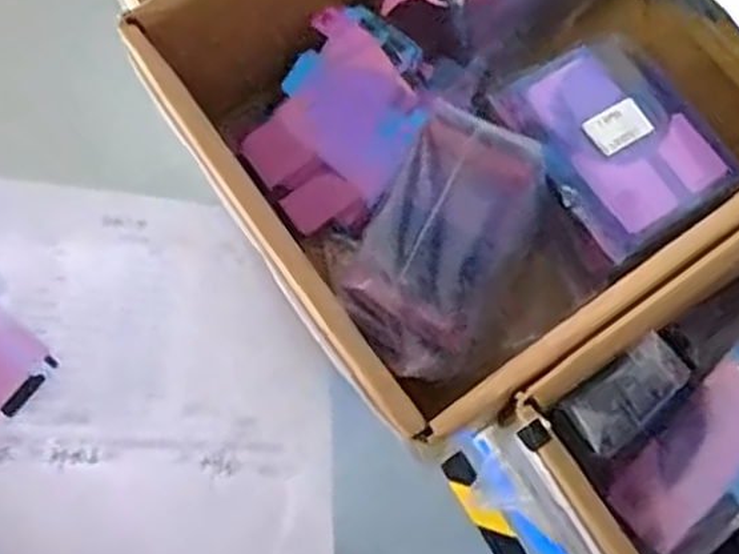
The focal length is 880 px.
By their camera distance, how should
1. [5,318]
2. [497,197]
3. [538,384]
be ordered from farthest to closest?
[5,318]
[497,197]
[538,384]

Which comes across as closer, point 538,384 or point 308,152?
point 538,384

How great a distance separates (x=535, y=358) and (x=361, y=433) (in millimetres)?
1143

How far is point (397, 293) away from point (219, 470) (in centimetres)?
13.6

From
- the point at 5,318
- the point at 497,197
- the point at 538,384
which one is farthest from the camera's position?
the point at 5,318

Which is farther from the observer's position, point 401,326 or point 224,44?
point 224,44

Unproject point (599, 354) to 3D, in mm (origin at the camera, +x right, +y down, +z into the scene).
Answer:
(89, 30, 333)

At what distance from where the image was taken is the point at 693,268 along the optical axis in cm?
33.6

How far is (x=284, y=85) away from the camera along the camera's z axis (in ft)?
1.46

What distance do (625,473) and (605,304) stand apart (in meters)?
0.07

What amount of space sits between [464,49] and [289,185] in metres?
0.11

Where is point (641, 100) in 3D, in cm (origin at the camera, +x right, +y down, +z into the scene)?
(13.0, -8.4, 40.7)

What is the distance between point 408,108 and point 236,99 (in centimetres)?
8.6

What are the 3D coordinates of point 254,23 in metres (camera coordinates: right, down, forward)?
(-0.054, -0.120, 0.417)

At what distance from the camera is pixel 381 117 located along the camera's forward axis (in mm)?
438

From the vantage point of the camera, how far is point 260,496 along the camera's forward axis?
421 millimetres

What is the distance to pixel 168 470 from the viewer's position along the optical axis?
1.379ft

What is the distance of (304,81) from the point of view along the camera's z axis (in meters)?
0.44

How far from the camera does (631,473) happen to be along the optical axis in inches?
13.95

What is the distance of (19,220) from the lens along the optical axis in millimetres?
434

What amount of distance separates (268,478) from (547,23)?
0.27 meters

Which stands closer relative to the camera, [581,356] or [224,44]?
[581,356]

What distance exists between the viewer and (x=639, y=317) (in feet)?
1.10
